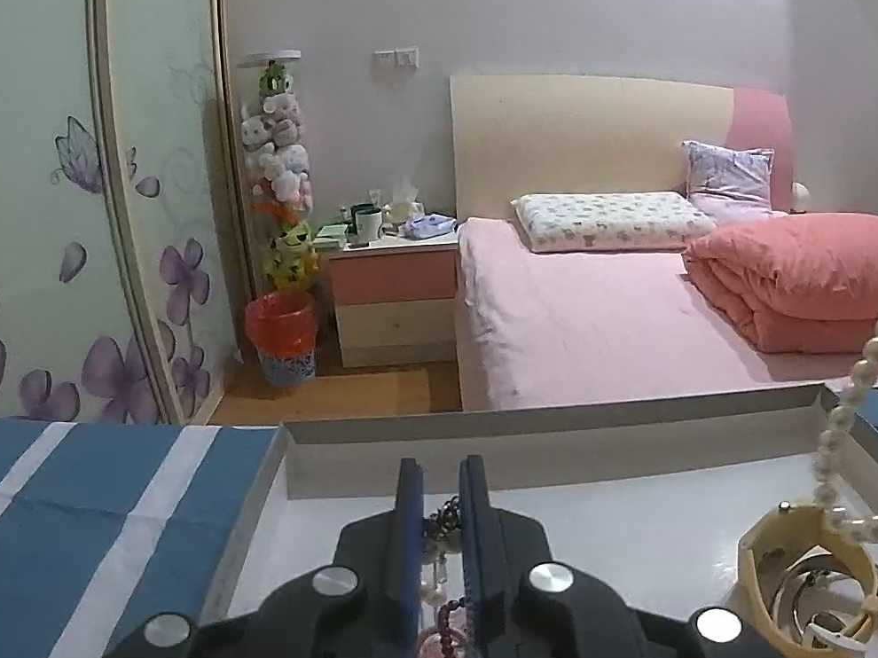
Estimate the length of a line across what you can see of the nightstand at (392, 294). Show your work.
Actual size: about 46.1 cm
Opposite edges: (388, 236), (398, 364)
Size in the image = sqrt((398 - 388)^2 + (364 - 236)^2) = 128 px
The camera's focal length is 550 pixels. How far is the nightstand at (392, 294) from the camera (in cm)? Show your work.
Distance from the camera = focal length * actual size / size in the image = 550 * 46.1 / 128 = 198.1 cm
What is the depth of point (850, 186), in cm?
200.9
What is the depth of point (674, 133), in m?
1.896
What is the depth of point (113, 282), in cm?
122.5
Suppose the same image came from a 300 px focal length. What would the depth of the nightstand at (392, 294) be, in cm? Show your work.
Distance from the camera = focal length * actual size / size in the image = 300 * 46.1 / 128 = 108.0 cm
